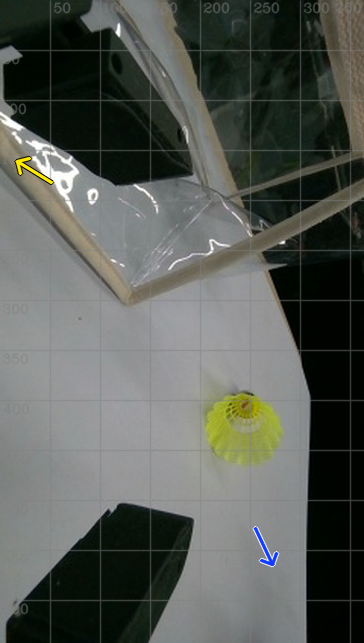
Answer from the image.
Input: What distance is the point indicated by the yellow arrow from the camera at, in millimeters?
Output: 154mm
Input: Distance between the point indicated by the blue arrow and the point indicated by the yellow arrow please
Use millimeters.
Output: 466mm
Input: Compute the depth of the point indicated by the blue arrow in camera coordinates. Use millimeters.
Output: 382mm
